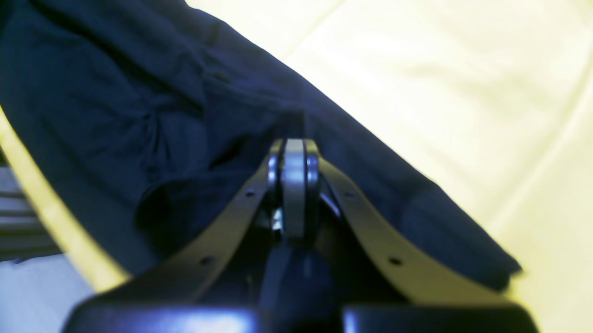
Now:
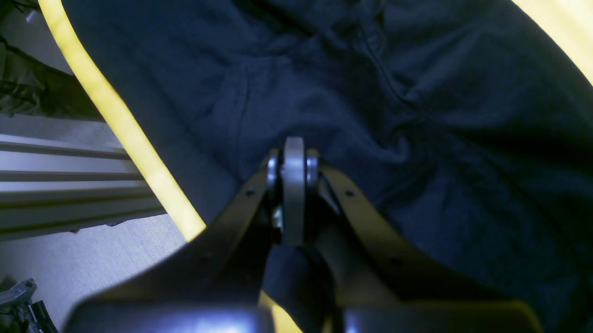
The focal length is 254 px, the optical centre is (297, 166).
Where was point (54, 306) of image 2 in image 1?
out of view
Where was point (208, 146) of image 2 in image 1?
[100, 179]
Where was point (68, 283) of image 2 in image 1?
out of view
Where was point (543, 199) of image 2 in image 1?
hidden
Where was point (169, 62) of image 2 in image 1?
[66, 113]
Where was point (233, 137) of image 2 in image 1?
[121, 170]
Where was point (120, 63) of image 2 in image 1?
[20, 114]
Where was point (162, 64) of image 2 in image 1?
[59, 115]
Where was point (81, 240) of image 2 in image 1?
out of view
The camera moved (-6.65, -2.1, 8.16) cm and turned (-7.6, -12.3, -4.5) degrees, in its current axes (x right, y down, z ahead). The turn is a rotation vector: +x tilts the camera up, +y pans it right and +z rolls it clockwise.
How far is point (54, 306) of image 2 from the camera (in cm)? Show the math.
Same point in image 1: out of view, so can't triangulate
Depth by eye ≈ 113.2 cm
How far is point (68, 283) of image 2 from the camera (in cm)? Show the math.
Same point in image 1: out of view, so can't triangulate
Depth by eye ≈ 111.6 cm
